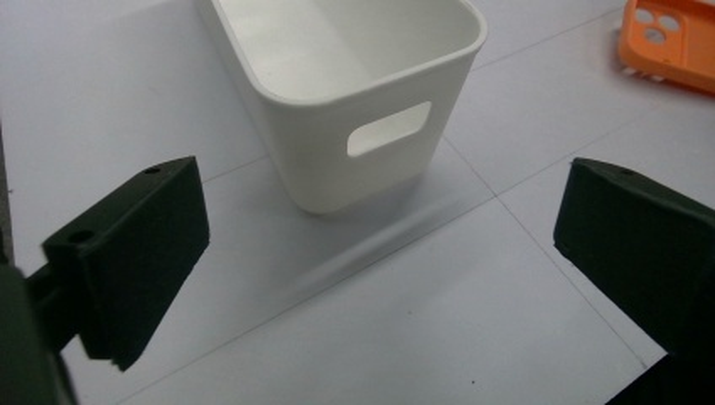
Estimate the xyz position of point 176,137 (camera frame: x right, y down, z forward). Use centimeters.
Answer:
(-11.7, -4.2, 23.4)

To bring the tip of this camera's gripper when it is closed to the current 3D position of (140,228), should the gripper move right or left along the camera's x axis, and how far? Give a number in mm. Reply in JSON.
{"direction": "left", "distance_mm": 45}

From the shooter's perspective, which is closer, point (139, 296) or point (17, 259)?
point (139, 296)

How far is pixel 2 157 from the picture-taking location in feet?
0.76

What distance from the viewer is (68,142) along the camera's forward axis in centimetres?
23.0

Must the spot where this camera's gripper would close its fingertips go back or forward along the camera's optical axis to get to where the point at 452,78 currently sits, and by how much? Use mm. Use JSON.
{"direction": "forward", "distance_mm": 40}

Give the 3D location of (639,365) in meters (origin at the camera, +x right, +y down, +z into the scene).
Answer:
(0.133, 0.076, 0.171)

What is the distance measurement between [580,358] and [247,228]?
180 millimetres

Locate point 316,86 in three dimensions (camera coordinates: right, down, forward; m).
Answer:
(-0.029, -0.081, 0.257)

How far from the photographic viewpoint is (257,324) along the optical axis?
17.7 centimetres

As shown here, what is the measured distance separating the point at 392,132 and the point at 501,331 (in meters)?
0.13

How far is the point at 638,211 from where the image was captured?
70 mm

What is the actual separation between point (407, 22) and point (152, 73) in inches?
7.41

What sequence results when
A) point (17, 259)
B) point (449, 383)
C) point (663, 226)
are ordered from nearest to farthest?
1. point (663, 226)
2. point (449, 383)
3. point (17, 259)

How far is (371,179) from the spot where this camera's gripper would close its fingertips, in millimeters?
84

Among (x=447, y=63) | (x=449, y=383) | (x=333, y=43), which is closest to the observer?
(x=447, y=63)

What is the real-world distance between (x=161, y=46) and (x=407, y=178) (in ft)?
0.72

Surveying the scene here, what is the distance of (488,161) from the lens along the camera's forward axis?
8.99 inches

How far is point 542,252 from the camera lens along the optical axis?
0.651ft

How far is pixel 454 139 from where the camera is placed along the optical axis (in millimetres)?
237

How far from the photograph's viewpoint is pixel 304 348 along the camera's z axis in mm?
172

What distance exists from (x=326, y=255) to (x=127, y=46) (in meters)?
0.23

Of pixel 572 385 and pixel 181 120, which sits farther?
pixel 181 120

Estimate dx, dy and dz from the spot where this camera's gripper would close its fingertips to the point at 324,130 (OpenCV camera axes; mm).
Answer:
(-17, -22, 30)

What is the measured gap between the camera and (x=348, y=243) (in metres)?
0.20

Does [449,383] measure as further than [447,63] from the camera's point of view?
Yes

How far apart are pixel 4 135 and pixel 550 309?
1.114 ft
